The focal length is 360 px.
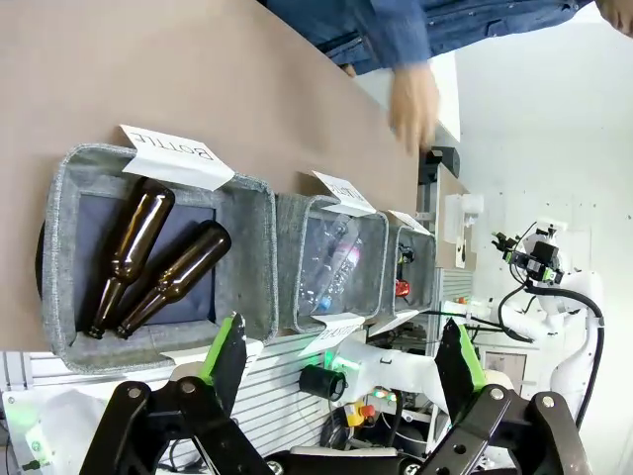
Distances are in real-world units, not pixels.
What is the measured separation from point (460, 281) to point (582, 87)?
1.852 meters

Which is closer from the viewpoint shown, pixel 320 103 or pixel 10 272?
pixel 10 272

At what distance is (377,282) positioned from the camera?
0.769 meters

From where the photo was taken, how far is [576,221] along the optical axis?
2.573m

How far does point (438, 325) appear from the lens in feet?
6.634

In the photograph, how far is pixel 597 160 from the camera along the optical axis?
95.78 inches

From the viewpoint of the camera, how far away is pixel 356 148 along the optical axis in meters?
0.849

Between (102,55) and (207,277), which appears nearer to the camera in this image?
(102,55)

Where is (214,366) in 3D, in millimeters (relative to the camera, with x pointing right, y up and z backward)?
(-34, -41, -111)

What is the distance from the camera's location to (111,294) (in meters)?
0.363

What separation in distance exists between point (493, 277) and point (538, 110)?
1570mm

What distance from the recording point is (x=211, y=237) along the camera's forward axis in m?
0.465

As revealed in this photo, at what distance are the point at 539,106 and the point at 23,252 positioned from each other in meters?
3.349

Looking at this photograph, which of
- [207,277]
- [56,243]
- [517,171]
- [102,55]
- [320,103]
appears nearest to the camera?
[56,243]

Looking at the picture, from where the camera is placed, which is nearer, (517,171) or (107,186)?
(107,186)

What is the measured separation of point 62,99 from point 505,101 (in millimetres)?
3206

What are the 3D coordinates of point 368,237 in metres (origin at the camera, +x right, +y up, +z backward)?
(0.116, 0.013, -0.791)

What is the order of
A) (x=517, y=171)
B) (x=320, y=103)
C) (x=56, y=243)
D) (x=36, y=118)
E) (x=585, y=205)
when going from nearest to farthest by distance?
(x=56, y=243) → (x=36, y=118) → (x=320, y=103) → (x=585, y=205) → (x=517, y=171)

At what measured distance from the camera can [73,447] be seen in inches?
14.87

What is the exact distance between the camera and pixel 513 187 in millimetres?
2961

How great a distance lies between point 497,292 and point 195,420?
132.50 inches

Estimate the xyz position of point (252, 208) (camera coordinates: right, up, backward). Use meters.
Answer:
(-0.090, 0.049, -0.504)

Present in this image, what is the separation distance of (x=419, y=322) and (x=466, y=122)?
6.879 feet
